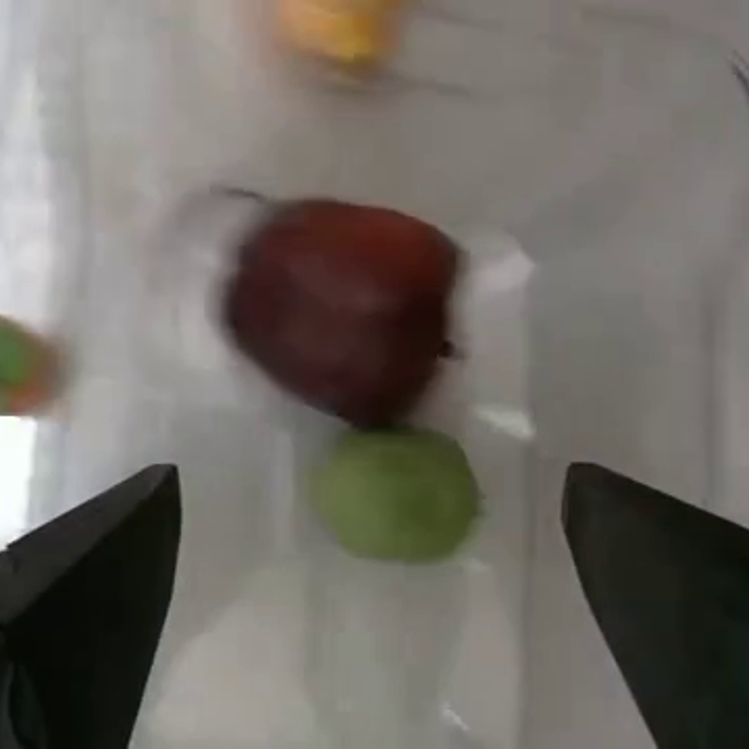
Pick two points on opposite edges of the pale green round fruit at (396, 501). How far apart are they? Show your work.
Real size: about 3.7 cm
Opposite edges: (396, 431), (396, 558)
Size in pixels = 558 - 431 = 127 px
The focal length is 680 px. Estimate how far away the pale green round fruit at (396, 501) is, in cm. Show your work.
Depth = focal length * real size / size in pixels = 680 * 3.7 / 127 = 19.8 cm
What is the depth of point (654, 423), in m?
0.27
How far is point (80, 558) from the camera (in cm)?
7.2
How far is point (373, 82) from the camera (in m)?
0.26
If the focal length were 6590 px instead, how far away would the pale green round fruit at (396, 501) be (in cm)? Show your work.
Depth = focal length * real size / size in pixels = 6590 * 3.7 / 127 = 192.0 cm
